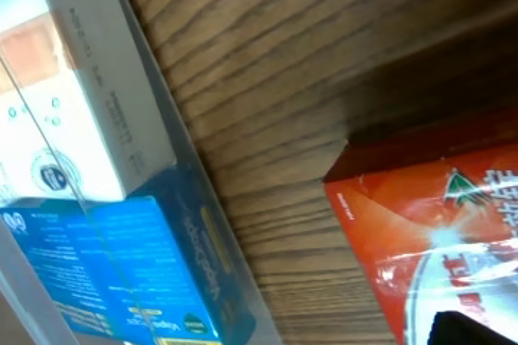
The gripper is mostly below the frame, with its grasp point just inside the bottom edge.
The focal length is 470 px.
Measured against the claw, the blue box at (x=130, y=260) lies left.
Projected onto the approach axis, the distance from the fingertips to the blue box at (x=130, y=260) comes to 83 mm.
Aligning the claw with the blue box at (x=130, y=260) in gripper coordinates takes 27 mm left and 41 mm down.
